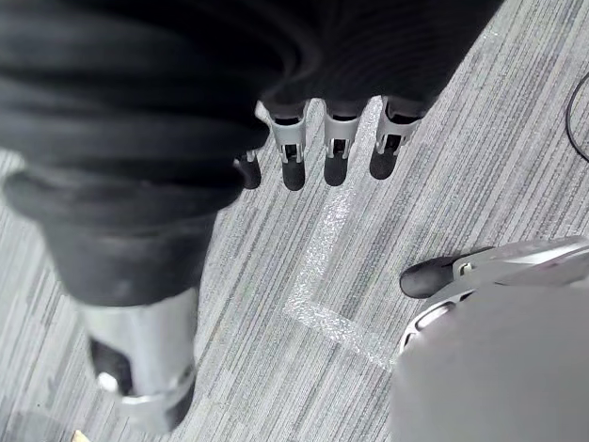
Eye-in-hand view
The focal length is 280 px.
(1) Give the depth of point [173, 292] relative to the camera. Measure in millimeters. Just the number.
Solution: 60
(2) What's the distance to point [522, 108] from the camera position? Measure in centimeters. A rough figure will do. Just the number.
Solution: 53
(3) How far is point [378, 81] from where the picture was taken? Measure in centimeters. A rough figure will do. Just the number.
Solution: 8
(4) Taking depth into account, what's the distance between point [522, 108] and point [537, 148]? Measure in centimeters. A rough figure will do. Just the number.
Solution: 8
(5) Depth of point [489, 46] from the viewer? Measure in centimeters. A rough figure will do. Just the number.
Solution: 56
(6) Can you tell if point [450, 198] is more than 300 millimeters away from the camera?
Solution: Yes
